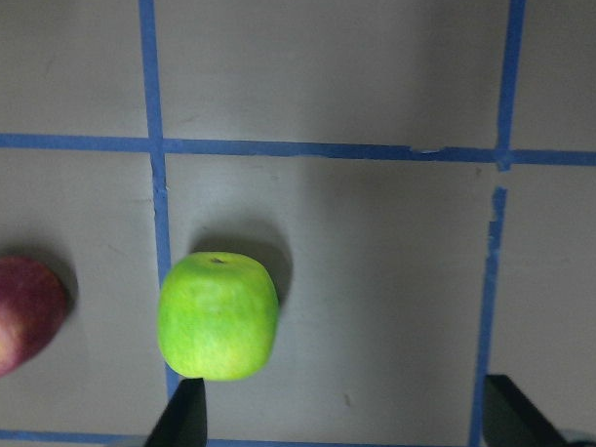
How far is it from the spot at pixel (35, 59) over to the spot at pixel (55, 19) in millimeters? Estimated: 25 mm.
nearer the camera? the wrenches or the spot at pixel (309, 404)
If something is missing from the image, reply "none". none
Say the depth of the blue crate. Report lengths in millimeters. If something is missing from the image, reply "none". none
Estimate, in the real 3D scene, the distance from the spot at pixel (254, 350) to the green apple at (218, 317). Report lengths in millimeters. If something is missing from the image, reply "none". The distance is about 32 mm.
